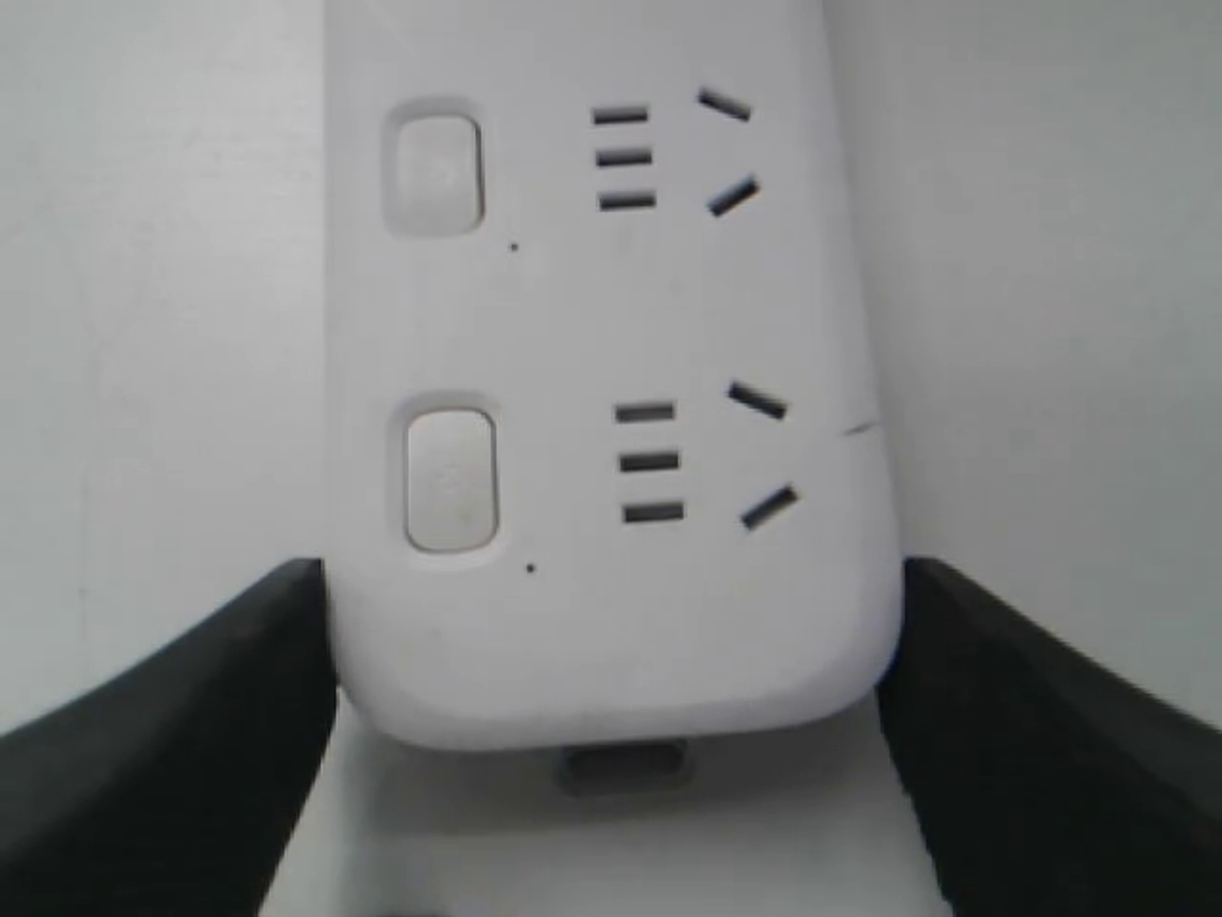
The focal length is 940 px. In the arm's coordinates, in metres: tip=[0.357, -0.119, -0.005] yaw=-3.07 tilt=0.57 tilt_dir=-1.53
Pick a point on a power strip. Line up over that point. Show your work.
Power strip: at (613, 526)
Where the gripper would land: (620, 666)
Gap right in the picture ≈ -0.001 m
Gap up in the picture ≈ 0.017 m
Picture right, in the arm's axes = (cos(yaw), sin(yaw)) = (cos(-3.07), sin(-3.07)) = (-0.997, -0.072)
Picture up, in the arm's axes = (-sin(yaw), cos(yaw)) = (0.072, -0.997)
Move = gap right × picture right + gap up × picture up = -0.001 × (-0.997, -0.072) + 0.017 × (0.072, -0.997) = (0.002, -0.017) m
Target = tip + move = (0.357, -0.119) + (0.002, -0.017) = (0.359, -0.136) m
Length of the move = √(0.002² + (-0.017)²) = 0.017 m
Lined up before moving (within 0.02 m)? 0.017 < 0.02, so yes
